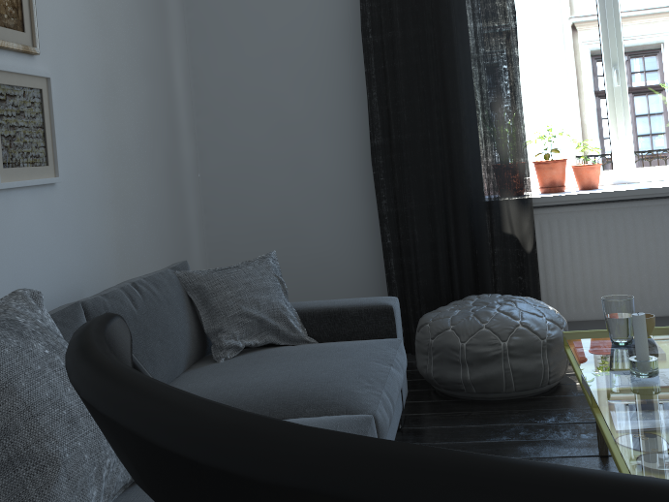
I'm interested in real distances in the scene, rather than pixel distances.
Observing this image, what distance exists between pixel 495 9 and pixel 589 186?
3.56ft

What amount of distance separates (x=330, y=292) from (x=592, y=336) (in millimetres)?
5055

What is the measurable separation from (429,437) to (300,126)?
1961mm

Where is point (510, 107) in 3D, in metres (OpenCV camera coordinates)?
(0.89, -0.72, 4.27)

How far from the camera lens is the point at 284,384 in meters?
2.67

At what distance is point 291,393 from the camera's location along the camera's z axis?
258 cm

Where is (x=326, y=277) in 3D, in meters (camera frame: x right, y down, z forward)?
(-0.04, 0.14, 4.68)

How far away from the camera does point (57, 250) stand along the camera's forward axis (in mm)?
3086

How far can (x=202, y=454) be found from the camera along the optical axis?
0.24 meters

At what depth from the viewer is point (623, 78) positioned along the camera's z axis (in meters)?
4.76

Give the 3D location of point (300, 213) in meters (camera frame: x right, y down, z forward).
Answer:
(-0.19, -0.20, 4.66)

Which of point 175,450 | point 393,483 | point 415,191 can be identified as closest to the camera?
point 393,483

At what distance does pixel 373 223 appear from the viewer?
4606 mm

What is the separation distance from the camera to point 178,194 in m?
4.38

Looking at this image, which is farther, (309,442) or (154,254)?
(154,254)

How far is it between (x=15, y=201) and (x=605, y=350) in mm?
7252

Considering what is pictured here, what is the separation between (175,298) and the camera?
3.10m

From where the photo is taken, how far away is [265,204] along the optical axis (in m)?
4.68

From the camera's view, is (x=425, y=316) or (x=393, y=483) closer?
(x=393, y=483)

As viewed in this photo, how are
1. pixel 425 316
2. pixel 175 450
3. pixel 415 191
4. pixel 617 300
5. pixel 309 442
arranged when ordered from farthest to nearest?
1. pixel 415 191
2. pixel 425 316
3. pixel 617 300
4. pixel 175 450
5. pixel 309 442

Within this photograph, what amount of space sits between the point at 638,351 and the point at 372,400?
75 centimetres

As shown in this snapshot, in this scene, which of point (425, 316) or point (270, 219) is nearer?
point (425, 316)

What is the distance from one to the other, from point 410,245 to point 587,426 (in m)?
1.42
